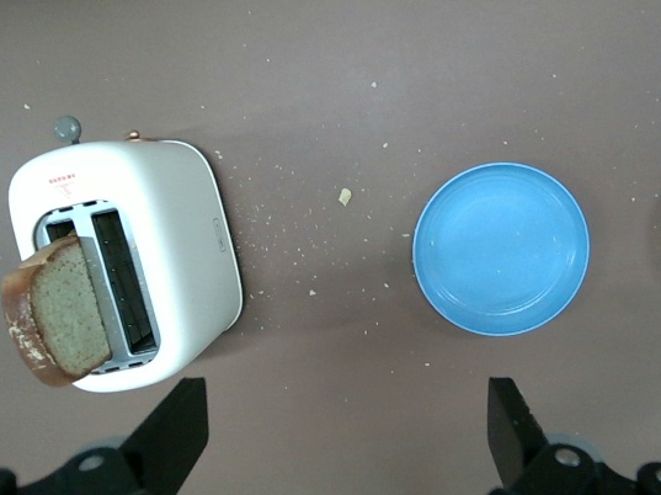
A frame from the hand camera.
Operator: For the toaster located at (138,198) to end up at the blue plate located at (502,235), does it shift right or left?
Robot: Right
Operator: Name the horizontal side of the gripper, as seen in the picture, where the bread slice located at (51,307) is.
Robot: Left
Operator: With respect to the bread slice located at (51,307), where is the blue plate located at (502,235) in depth from the camera: closer or farther?
Robot: Farther
Operator: Against the bread slice located at (51,307), is the toaster located at (138,198) down or up in the picture?
Robot: Up
